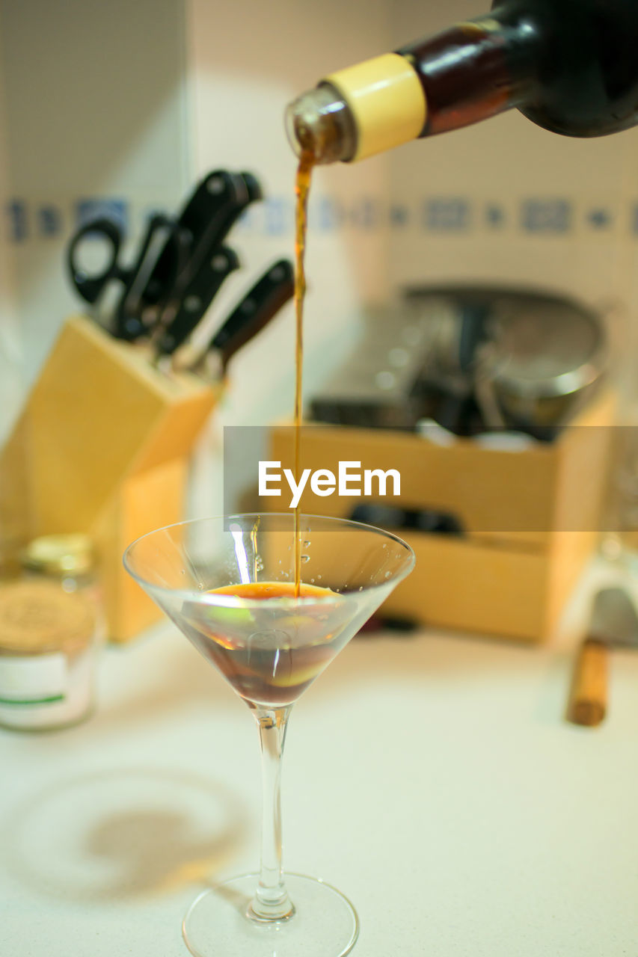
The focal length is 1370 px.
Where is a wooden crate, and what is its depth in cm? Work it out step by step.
Location: (492, 512)
Edge pixels: (271, 457), (596, 543)
Span in pixels = sqrt((596 - 271)**2 + (543 - 457)**2) = 336 px
Actual span ~ 26.4 cm
Distance = focal length * actual span / span in pixels = 1370 * 26.4 / 336 = 107.6 cm
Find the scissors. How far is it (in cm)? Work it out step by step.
Location: (130, 275)
Edge pixels: (110, 330), (159, 214)
Span in pixels = sqrt((159 - 110)**2 + (330 - 214)**2) = 126 px
Actual span ~ 9.3 cm
Distance = focal length * actual span / span in pixels = 1370 * 9.3 / 126 = 101.1 cm
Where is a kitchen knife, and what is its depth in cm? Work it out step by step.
Location: (198, 236)
Edge pixels: (154, 305), (241, 173)
Span in pixels = sqrt((241 - 154)**2 + (305 - 173)**2) = 158 px
Actual span ~ 11.4 cm
Distance = focal length * actual span / span in pixels = 1370 * 11.4 / 158 = 98.8 cm
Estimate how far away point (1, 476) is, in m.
1.09
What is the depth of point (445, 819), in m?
0.85
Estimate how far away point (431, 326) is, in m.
1.29
